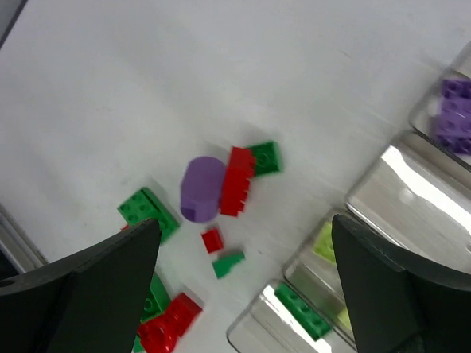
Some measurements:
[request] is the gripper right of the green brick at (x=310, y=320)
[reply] No
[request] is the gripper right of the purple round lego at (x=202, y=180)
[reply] Yes
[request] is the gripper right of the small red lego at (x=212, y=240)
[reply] Yes
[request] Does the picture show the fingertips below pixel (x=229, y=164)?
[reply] Yes
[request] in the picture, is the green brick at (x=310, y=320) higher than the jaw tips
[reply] No
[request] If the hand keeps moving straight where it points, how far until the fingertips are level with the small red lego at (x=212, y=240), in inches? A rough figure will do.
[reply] 3
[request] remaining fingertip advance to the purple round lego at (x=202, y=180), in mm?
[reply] 113
